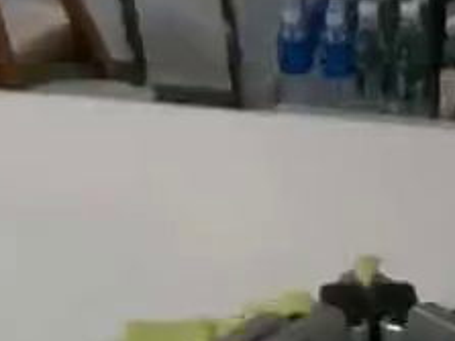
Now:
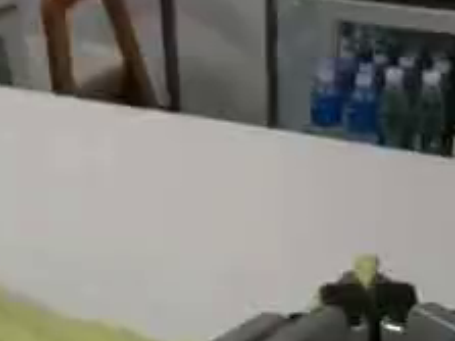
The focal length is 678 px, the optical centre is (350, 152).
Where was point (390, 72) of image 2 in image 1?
[364, 6]
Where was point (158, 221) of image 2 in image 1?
[30, 266]
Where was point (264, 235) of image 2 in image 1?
[178, 276]
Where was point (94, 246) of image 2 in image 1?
out of view
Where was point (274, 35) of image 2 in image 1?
out of view
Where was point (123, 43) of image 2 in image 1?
out of view
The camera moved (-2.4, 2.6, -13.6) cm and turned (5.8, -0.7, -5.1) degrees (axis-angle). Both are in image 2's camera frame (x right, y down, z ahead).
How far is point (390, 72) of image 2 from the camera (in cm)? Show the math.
In image 1: (364, 6)
Lens distortion: small
Without the rotation = (364, 6) rotated by (-5.8, 0.7, 5.1) degrees = (382, 79)
Disparity in x = 382 - 390 = -8 px, too small to triangulate
Estimated depth ~ 130.9 cm
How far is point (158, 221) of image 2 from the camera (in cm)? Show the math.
In image 1: (30, 266)
Lens distortion: small
Without the rotation = (30, 266) rotated by (-5.8, 0.7, 5.1) degrees = (22, 308)
Disparity in x = 22 - 158 = -136 px
Pixels from centre = 22 - 350 = -328 px
Depth = (focal length * move right - pixels from centre * move ahead) / disparity = (678 * (-2.4) - (-328) * (-13.6)) / (-136) = (-1627.2 - 4460.8) / (-136) = -6088 / (-136) = 44.8 cm
